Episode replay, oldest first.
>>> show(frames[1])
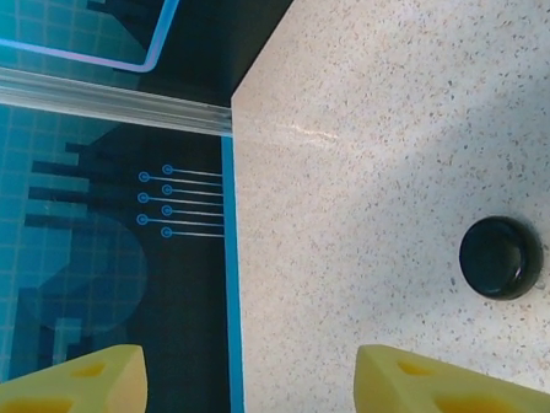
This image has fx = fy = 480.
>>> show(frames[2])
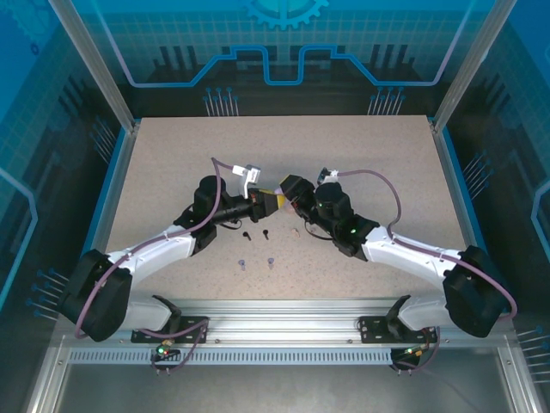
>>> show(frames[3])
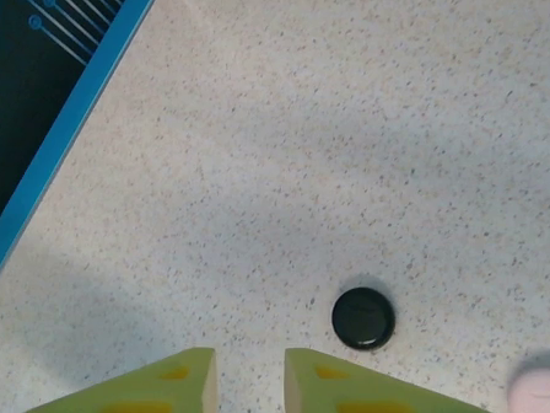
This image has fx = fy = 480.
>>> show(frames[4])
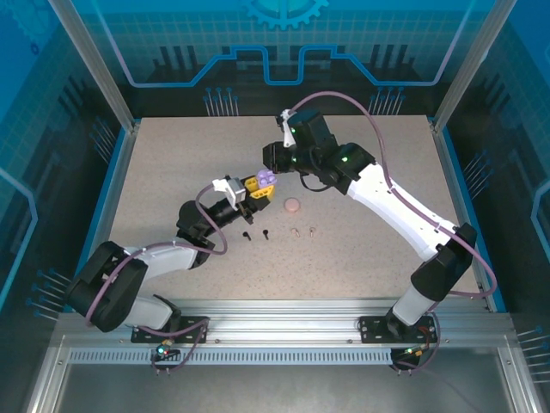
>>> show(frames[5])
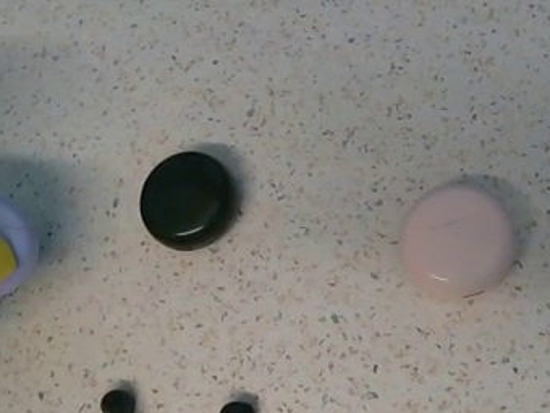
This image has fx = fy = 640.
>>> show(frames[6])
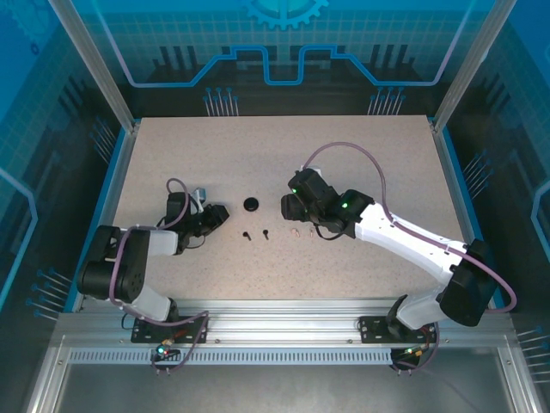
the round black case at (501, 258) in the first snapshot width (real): 4.6 centimeters
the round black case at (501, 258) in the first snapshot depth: 27.1 centimeters
